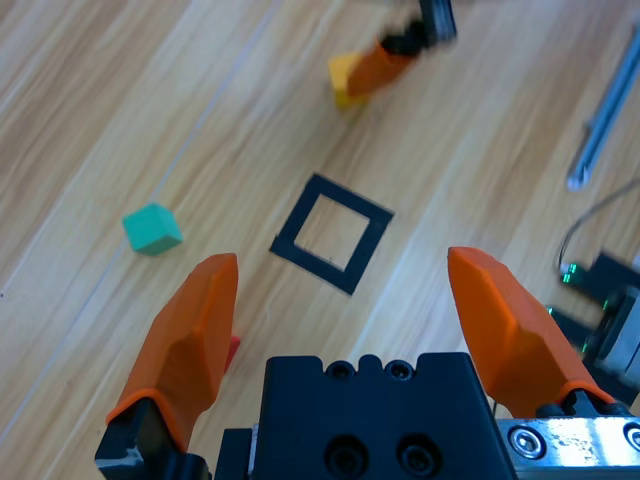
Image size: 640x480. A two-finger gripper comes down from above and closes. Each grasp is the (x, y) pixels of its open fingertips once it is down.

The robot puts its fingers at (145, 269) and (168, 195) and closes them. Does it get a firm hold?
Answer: Yes

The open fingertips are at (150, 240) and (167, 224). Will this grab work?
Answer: No

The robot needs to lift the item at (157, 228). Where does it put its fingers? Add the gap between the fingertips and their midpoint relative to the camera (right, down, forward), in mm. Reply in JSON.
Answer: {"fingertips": [[135, 254], [181, 210]], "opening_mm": 70, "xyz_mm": [-179, -12, 438]}

